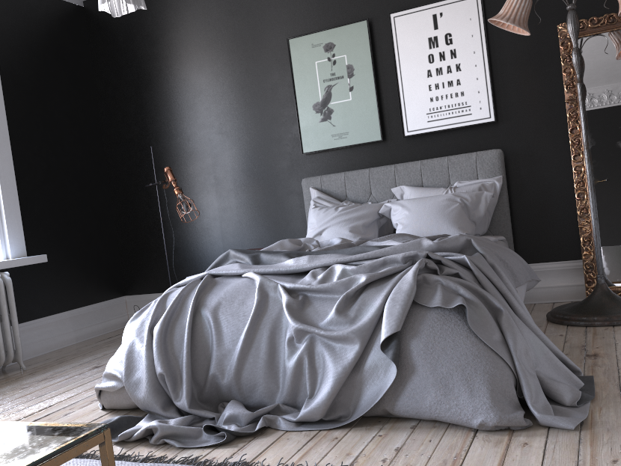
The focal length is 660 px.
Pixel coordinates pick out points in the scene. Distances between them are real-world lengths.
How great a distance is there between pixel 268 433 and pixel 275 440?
114 mm

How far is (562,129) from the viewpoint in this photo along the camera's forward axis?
5.34 m

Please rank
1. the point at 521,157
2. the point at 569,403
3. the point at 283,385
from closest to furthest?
1. the point at 569,403
2. the point at 283,385
3. the point at 521,157

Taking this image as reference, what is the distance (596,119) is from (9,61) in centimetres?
510

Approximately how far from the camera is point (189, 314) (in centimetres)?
354

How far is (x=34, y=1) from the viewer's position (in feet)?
21.1

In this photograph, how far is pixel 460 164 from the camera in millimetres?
5515

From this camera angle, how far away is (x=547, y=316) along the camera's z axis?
15.7ft

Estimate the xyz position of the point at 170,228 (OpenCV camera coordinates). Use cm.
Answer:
(-146, -5, 688)

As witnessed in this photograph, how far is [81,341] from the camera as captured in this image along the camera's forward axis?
647 cm

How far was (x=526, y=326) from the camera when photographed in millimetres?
3139

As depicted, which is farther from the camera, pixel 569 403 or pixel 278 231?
pixel 278 231

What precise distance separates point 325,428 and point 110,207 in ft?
15.8

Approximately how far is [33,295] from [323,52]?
3454mm

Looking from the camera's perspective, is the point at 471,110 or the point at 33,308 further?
the point at 33,308

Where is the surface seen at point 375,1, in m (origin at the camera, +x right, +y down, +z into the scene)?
(0.57, -2.02, 5.84)

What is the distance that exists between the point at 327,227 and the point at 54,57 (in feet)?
11.2

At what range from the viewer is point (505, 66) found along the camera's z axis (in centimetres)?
547

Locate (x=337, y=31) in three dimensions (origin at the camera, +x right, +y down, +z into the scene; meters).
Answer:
(0.24, -1.80, 5.95)

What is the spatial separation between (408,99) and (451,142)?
0.52 meters

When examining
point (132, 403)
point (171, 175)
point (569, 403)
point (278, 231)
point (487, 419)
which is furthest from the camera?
point (278, 231)

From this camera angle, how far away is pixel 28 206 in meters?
6.09

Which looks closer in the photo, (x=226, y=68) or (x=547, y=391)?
(x=547, y=391)
